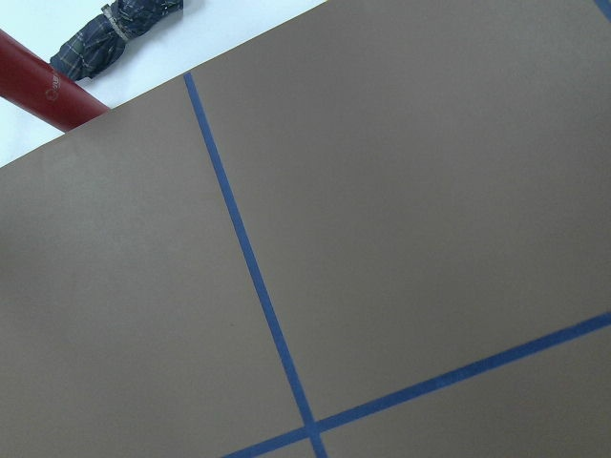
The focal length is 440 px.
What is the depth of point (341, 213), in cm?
41.8
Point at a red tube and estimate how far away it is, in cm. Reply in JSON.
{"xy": [31, 83], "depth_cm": 46.1}
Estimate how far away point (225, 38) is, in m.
0.559
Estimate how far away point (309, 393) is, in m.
0.392
